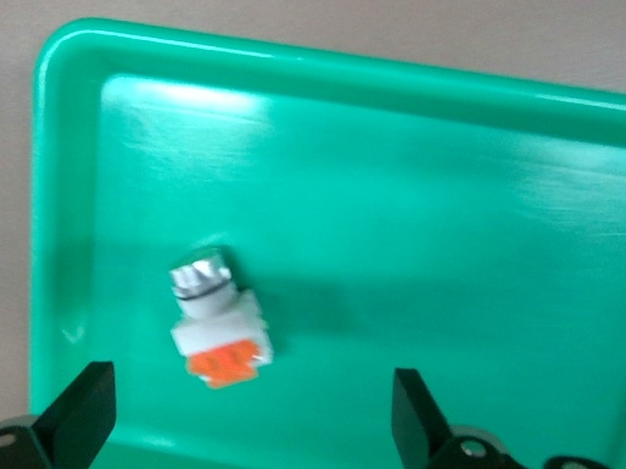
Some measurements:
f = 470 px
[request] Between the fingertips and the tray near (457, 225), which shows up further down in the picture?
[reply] The fingertips are further down in the picture.
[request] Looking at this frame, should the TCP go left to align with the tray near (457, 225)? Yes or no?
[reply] No.
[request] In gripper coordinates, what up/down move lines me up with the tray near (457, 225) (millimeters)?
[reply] You'd move 51mm up.
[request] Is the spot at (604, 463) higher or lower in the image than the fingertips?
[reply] In the image, the spot at (604, 463) appears lower than the fingertips.
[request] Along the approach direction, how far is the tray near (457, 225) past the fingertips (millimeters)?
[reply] Estimated 72mm.
